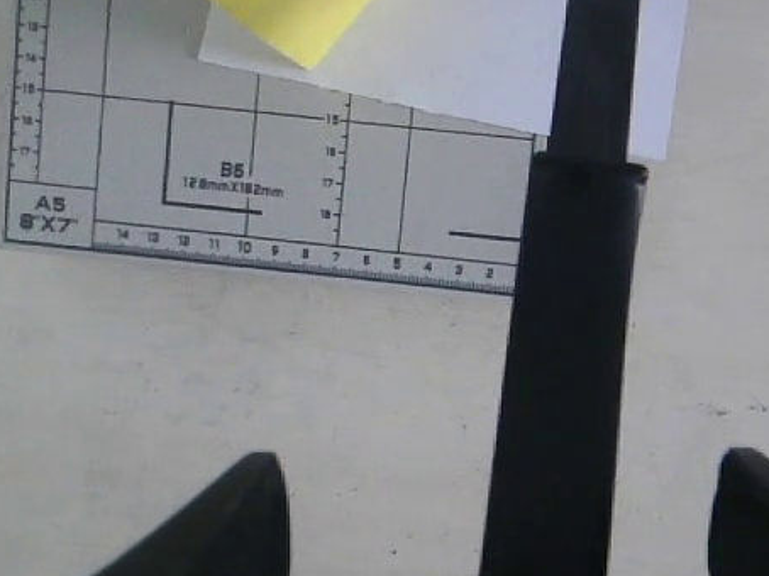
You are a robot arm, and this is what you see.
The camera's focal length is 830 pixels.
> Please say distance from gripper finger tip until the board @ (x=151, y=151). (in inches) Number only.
8.0
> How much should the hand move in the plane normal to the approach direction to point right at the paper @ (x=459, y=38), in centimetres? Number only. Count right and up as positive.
[-1.1, 5.3]
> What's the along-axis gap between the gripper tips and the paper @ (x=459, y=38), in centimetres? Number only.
16.9
